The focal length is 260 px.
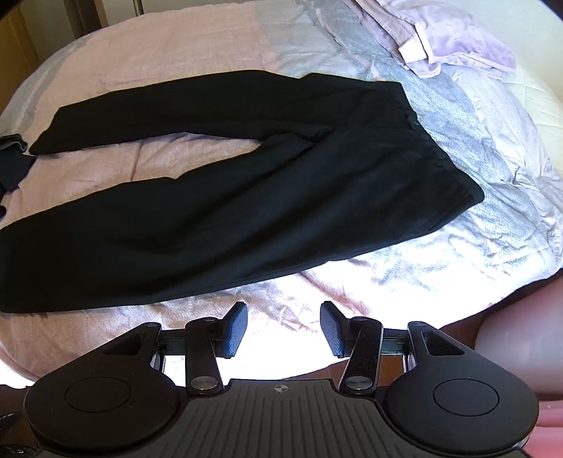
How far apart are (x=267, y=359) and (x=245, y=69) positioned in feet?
2.098

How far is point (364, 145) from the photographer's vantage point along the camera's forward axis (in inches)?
16.53

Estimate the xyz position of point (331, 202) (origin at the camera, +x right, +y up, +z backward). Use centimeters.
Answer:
(8.2, 6.4, -37.3)

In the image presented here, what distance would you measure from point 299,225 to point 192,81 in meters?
0.471

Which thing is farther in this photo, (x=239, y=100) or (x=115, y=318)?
(x=239, y=100)

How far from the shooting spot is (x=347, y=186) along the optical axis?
1.262 feet

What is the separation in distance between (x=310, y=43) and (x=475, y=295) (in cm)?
79.3

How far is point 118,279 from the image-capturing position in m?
0.316

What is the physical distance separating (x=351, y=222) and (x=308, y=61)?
517 mm

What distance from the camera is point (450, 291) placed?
33.9 centimetres

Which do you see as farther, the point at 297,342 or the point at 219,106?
the point at 219,106

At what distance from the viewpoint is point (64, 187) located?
393 mm

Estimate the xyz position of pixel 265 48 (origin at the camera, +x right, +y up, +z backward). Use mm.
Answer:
(-30, 575, -602)

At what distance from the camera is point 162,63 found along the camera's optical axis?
1.861 feet

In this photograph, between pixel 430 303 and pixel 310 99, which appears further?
pixel 310 99

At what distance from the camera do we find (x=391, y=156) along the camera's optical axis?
0.412 metres

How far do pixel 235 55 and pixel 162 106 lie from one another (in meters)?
0.276

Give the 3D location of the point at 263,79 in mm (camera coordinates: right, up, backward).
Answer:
(-30, 391, -523)

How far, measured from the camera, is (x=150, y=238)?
1.144 ft

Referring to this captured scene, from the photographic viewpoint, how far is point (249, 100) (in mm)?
485

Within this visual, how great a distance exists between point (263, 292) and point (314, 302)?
0.213 ft
